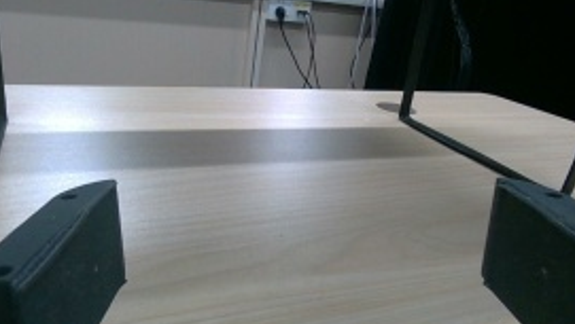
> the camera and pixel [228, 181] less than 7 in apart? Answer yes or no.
No
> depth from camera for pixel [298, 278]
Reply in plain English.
Approximately 7.8 in.
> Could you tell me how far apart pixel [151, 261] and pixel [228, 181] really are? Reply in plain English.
My estimate is 3.7 in.
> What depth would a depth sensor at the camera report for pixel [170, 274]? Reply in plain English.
I'd say 7.4 in.
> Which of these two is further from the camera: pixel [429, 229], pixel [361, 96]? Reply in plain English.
Pixel [361, 96].
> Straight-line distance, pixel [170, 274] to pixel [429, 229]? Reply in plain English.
I'd say 5.8 in.
